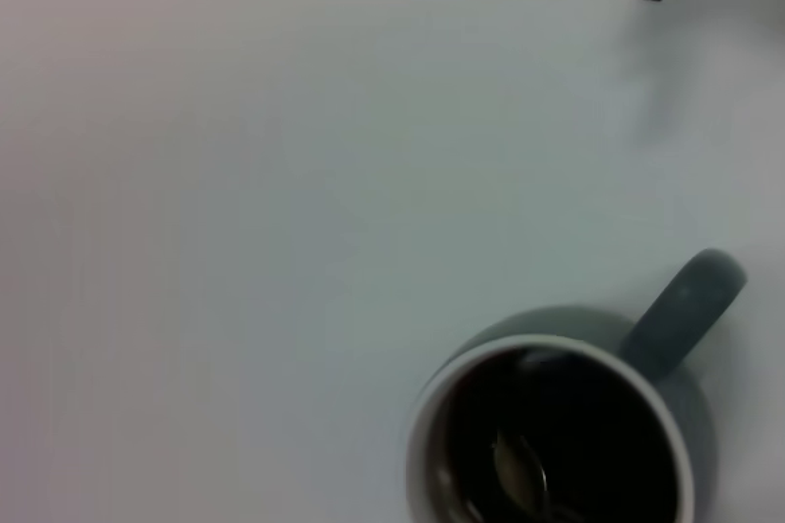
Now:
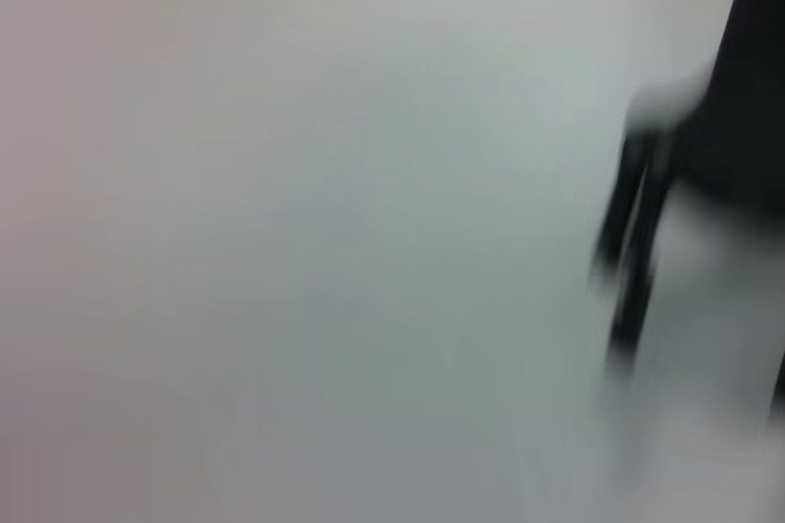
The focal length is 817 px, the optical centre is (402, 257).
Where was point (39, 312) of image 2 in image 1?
[22, 80]
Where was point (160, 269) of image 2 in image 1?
[133, 10]
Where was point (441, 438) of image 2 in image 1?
[467, 146]
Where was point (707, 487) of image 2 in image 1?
[759, 148]
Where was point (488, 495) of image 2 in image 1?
[523, 195]
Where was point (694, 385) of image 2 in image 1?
[741, 38]
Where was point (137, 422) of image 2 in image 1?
[153, 178]
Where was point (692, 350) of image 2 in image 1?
out of view
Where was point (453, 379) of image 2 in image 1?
[471, 80]
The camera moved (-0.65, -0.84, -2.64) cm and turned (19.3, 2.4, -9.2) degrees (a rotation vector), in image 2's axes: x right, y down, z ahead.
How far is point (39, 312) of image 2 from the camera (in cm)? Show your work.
In image 1: (22, 80)
Lens distortion: small
Without the rotation = (22, 80) rotated by (-19.3, -2.4, 9.2) degrees = (2, 296)
Disparity in x = 2 − 39 = -37 px
Pixels from centre = 2 − 402 = -400 px
Depth = (focal length × move right − pixels from centre × move ahead) ÷ disparity = (817 × (-0.65) − (-400) × (-2.64)) ÷ (-37) = (-531.05 − 1056) ÷ (-37) = -1587.05 ÷ (-37) = 42.9 cm
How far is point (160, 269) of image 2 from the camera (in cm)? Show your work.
In image 1: (133, 10)
Lens distortion: small
Without the rotation = (133, 10) rotated by (-19.3, -2.4, 9.2) degrees = (129, 249)
Disparity in x = 129 − 160 = -31 px
Pixels from centre = 129 − 402 = -273 px
Depth = (focal length × move right − pixels from centre × move ahead) ÷ disparity = (817 × (-0.65) − (-273) × (-2.64)) ÷ (-31) = (-531.05 − 720.72) ÷ (-31) = -1251.77 ÷ (-31) = 40.4 cm
